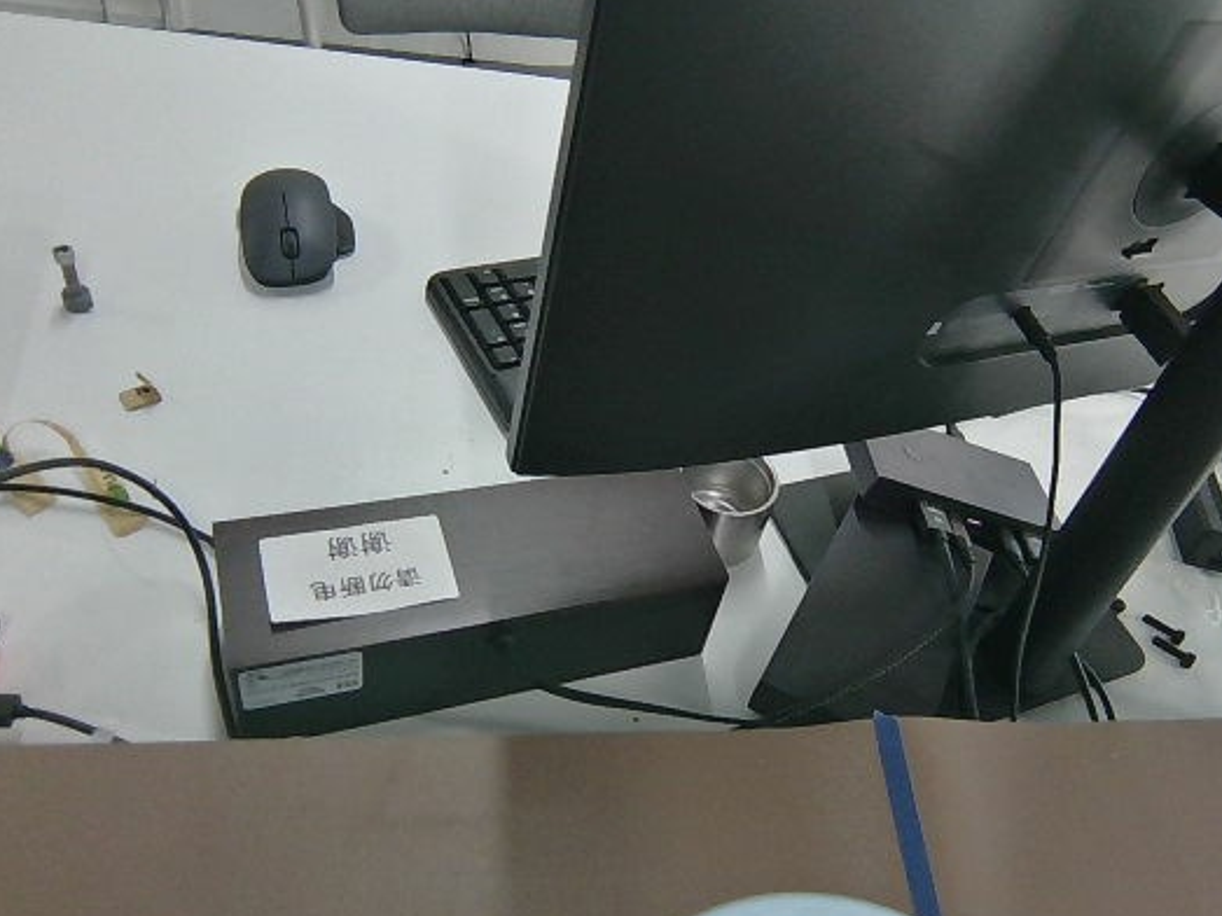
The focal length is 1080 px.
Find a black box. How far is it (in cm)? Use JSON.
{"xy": [587, 578], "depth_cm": 50.8}
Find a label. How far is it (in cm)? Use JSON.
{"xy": [286, 683], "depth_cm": 46.1}
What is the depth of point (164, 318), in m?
0.658
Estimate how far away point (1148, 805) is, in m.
0.447
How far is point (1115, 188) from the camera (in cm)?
43.0
